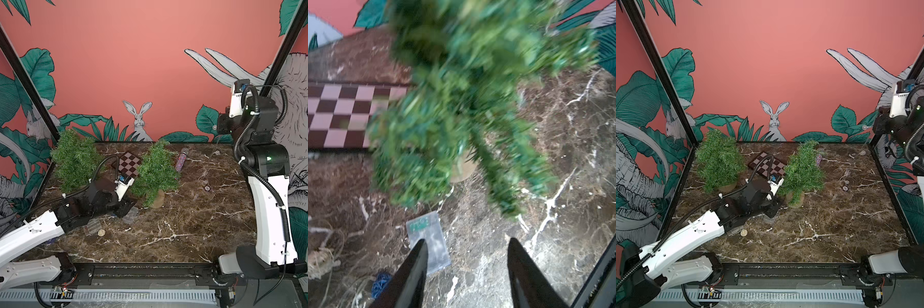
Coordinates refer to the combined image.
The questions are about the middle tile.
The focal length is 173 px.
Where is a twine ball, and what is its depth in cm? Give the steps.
Location: (316, 261)
Opposite edges: (311, 251), (326, 273)
Apparent span = √((326 - 311)² + (273 - 251)²) = 27 px
Actual span ≈ 3.5 cm
Depth = focal length · actual span / apparent span = 173 · 3.5 / 27 = 22.4 cm
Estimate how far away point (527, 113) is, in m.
0.407
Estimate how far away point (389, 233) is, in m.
0.281
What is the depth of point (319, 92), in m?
0.338
